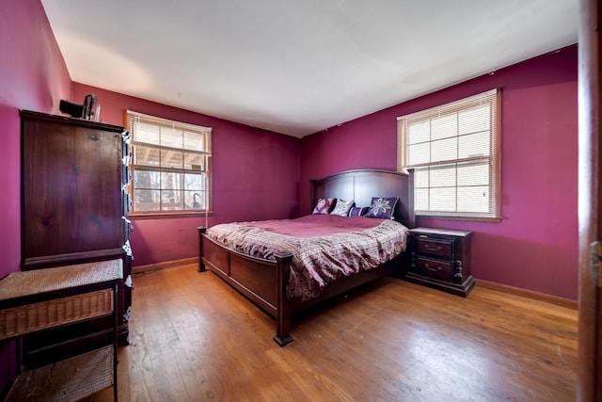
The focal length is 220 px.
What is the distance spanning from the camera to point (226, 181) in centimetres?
406

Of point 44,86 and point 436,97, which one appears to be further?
point 436,97

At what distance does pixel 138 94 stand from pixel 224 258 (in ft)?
8.63

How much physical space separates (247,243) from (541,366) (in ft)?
7.42

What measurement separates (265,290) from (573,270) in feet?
9.66

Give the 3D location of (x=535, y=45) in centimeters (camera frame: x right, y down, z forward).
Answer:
(228, -151, 215)

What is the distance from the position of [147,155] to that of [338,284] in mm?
3290

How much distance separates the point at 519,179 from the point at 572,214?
516 mm

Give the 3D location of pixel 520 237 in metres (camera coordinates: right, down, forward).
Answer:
(2.40, 0.40, 2.41)

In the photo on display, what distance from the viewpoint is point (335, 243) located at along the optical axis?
208cm

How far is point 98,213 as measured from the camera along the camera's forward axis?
151cm

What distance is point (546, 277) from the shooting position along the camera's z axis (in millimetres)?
2260

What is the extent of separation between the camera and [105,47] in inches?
84.5

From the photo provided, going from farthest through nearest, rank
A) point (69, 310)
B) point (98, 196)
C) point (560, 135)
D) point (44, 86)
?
point (560, 135), point (44, 86), point (98, 196), point (69, 310)

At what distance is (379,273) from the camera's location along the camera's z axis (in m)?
2.62

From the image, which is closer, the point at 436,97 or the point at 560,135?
the point at 560,135

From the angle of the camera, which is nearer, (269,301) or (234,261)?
(269,301)

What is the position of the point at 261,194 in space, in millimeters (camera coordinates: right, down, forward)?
(-806, -136, 4566)

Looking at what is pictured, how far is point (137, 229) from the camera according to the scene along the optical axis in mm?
3201

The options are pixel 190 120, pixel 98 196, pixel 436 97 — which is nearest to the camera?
pixel 98 196

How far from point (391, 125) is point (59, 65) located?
408 centimetres

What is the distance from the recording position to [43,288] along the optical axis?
1.00 meters

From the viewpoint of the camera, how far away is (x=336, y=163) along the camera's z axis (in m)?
4.41
